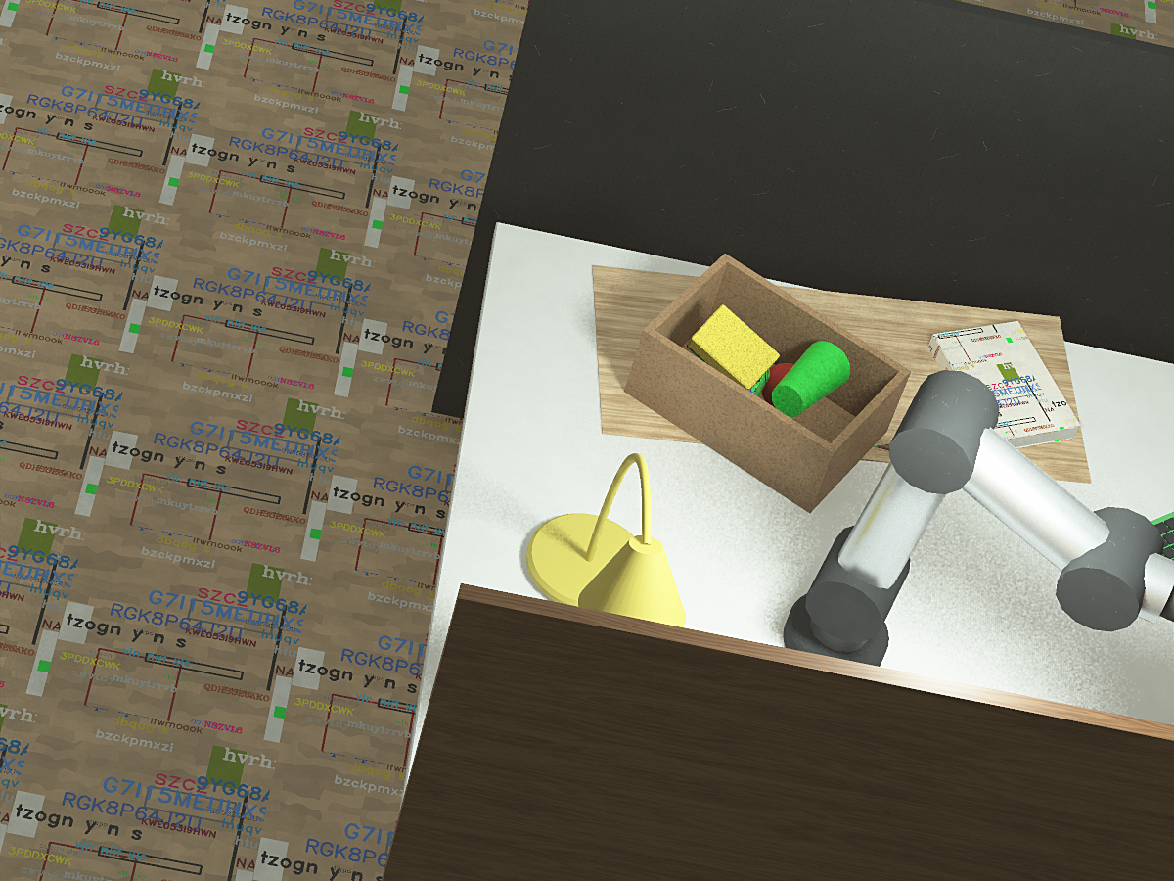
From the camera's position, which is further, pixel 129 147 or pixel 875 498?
pixel 129 147

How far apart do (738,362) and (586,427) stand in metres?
0.22

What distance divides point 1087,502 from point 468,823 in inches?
45.55

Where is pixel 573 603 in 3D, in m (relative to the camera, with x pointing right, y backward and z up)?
(-0.016, -3.903, -0.202)

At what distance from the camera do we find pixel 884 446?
4.19 m

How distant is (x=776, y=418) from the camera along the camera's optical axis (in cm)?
403.6

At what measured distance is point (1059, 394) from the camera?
14.102ft

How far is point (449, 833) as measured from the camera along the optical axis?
346.5 cm

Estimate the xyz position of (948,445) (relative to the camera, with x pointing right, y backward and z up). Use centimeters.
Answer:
(41.2, -358.5, -0.6)

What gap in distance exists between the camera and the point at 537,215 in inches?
188.62

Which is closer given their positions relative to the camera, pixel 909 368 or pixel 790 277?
pixel 909 368

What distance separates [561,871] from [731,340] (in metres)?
0.88

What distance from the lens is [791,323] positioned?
4198mm

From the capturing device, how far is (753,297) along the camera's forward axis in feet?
13.82

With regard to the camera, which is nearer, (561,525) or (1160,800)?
(1160,800)

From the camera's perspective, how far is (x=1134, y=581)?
3.60 meters

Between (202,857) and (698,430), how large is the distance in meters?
0.98
